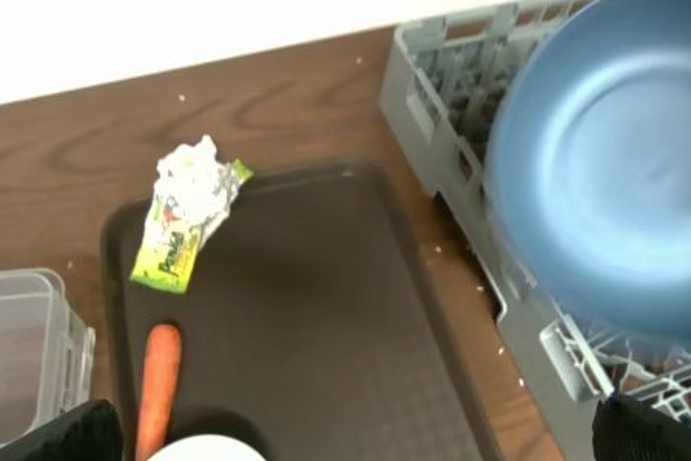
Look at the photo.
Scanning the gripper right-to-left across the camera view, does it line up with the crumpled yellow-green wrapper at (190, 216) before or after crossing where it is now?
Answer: After.
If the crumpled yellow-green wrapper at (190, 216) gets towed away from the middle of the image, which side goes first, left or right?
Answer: Left.
